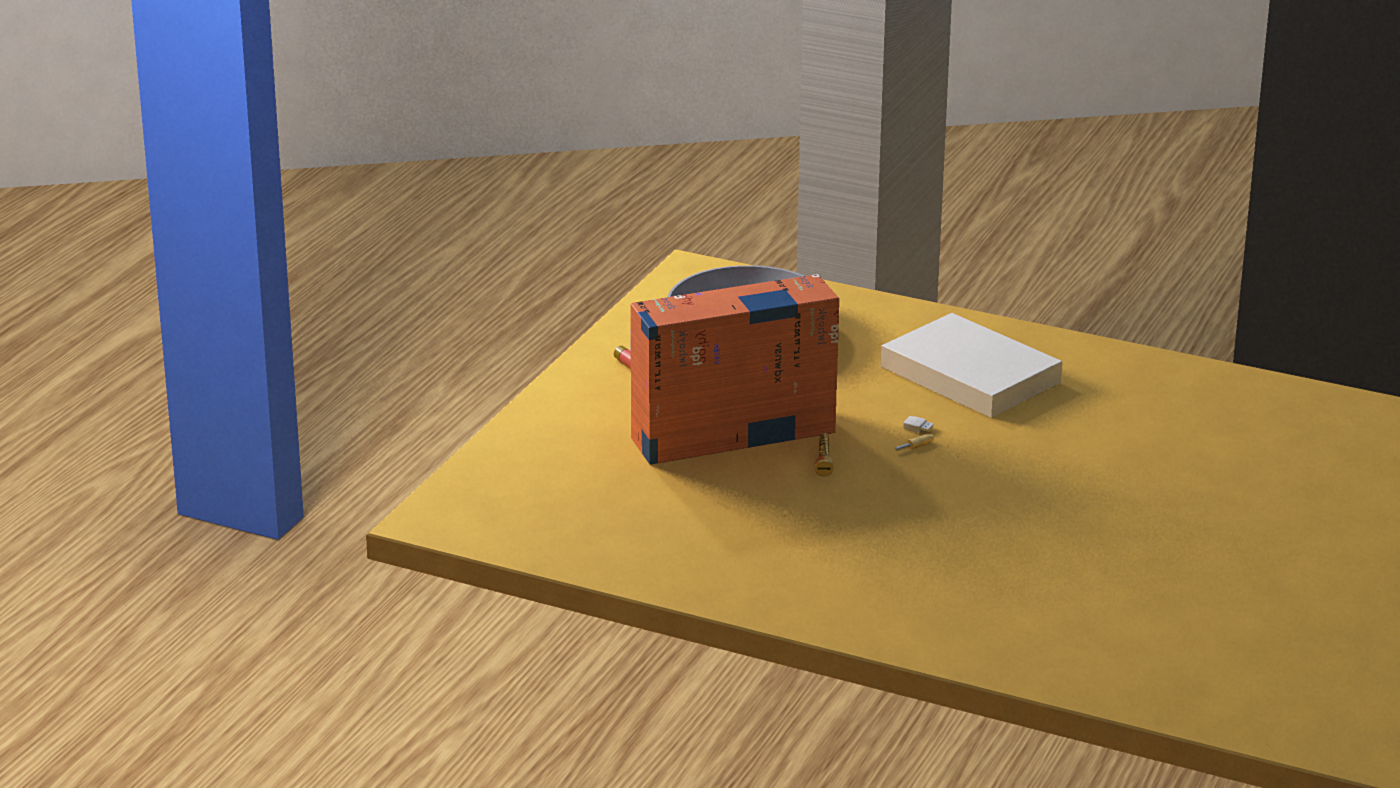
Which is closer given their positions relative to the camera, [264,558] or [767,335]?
[767,335]

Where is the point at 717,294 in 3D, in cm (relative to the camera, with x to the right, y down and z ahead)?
(1.7, -9.9, 299.4)

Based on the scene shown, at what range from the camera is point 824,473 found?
2.983 meters

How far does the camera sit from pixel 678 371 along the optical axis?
2.964 meters

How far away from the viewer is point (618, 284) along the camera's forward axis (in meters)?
5.384

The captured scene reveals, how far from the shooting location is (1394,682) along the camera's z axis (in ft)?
8.750

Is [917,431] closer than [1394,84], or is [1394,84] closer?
[917,431]

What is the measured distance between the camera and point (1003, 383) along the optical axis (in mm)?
3103

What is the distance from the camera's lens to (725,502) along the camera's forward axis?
2939mm

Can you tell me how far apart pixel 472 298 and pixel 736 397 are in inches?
93.60

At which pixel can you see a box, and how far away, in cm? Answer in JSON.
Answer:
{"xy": [733, 368], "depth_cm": 298.5}

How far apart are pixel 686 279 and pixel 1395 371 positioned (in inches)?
59.04

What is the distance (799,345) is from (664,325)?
150mm

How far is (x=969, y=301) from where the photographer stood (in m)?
5.331

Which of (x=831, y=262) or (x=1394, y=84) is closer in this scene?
(x=1394, y=84)

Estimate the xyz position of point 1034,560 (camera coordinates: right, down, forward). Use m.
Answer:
(0.318, 0.158, 2.847)

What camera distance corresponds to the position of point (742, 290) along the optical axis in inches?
118.21

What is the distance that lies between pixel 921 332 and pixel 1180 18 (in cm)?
296.9
